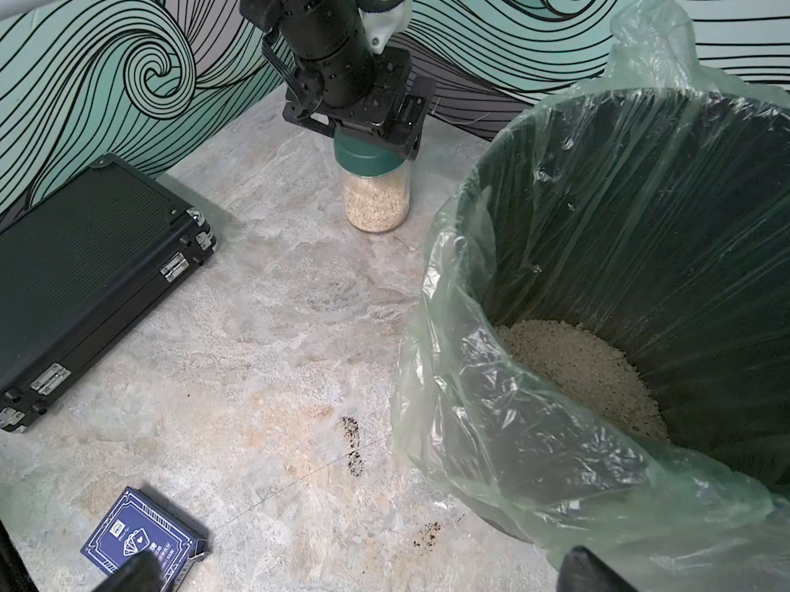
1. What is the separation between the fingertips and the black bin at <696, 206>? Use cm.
28.1 centimeters
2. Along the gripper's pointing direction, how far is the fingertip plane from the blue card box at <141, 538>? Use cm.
17.7 centimeters
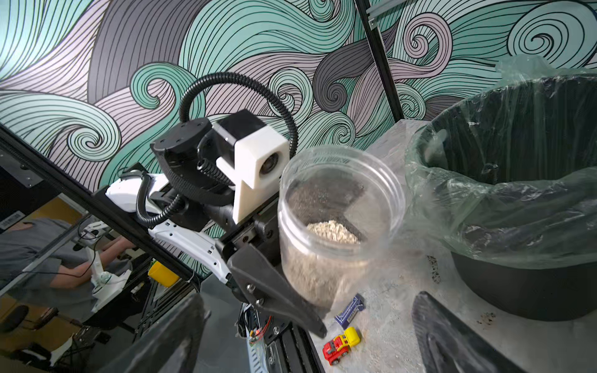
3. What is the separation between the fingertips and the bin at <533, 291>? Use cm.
34.1 centimeters
